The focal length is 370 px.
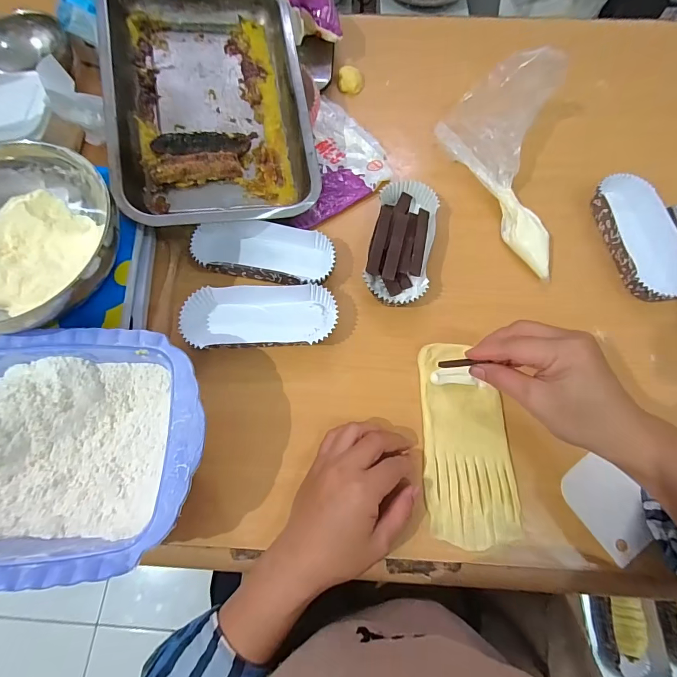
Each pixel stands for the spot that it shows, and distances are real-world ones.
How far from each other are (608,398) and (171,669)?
36.2 centimetres

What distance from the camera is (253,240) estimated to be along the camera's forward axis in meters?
0.412

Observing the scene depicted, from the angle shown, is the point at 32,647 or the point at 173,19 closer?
the point at 173,19

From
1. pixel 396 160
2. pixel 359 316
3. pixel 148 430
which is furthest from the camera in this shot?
pixel 396 160

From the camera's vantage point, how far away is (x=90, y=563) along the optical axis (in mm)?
258

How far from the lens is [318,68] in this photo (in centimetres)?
48.0

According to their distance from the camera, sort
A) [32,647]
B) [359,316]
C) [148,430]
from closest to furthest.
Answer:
[148,430]
[359,316]
[32,647]

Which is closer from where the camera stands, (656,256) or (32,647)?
(656,256)

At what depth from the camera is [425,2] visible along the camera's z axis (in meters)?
1.276

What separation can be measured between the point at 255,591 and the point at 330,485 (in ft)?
0.322

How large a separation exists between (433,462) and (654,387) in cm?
23.2

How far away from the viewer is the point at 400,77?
0.489 metres

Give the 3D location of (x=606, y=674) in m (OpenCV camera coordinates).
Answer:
(0.349, 0.435, 0.519)

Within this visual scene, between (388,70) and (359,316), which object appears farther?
(388,70)

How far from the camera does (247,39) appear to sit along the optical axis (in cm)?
43.7

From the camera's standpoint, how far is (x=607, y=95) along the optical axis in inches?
19.82

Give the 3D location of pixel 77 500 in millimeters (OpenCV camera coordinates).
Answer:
(-212, 130, 311)

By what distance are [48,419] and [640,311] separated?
1.845ft

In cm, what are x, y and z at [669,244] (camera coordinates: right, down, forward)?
(34.1, -9.8, 38.3)

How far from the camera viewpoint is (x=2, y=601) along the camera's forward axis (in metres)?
0.942

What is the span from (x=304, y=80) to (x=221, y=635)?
1.777ft

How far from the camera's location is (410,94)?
483mm

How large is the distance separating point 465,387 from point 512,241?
17.1 cm
